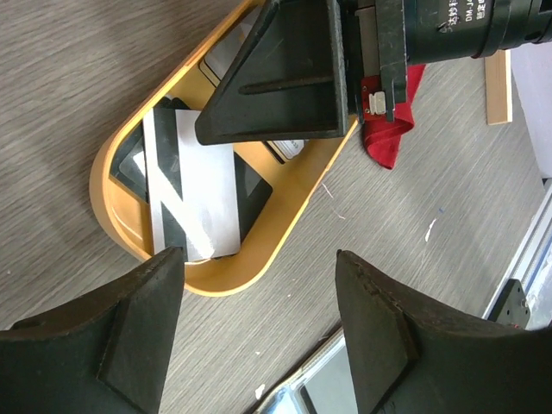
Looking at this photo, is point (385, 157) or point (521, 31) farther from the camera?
point (385, 157)

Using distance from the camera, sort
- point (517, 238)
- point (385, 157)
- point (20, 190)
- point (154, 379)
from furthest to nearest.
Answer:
point (517, 238)
point (385, 157)
point (20, 190)
point (154, 379)

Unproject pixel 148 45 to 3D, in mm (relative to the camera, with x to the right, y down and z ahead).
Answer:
(-72, -91, 208)

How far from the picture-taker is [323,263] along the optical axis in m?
0.288

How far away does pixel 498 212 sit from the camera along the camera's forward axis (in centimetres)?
47.1

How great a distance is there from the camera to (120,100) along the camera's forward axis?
0.198 meters

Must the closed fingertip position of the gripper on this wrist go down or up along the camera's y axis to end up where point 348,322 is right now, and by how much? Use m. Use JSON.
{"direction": "down", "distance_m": 0.019}

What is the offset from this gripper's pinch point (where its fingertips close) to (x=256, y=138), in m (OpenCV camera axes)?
(-0.002, -0.052, 0.031)

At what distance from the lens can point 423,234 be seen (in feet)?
1.214

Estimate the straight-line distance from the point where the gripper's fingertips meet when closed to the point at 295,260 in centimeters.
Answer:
12.6

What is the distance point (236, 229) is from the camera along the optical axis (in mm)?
229

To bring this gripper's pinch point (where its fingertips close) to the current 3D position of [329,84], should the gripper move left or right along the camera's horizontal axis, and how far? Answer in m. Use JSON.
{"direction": "right", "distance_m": 0.030}

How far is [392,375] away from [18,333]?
0.242 feet

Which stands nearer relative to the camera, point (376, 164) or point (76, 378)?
point (76, 378)

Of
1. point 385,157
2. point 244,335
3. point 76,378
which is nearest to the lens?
point 76,378

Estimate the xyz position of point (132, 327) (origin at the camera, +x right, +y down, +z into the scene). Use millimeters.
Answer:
(-35, 29, 89)

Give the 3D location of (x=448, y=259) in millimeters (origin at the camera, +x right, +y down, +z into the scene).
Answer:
(183, 55, 399)

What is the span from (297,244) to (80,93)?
0.548 ft

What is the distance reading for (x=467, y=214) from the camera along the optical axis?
1.390 ft

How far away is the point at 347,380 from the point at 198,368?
0.125 meters

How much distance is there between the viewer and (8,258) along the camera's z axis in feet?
0.548

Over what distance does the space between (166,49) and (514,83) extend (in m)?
0.488

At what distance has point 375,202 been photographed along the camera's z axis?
0.326 metres

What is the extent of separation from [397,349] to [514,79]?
56.2 cm

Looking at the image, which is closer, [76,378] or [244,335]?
[76,378]

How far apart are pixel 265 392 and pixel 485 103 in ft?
1.345

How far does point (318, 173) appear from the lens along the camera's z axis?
0.757ft
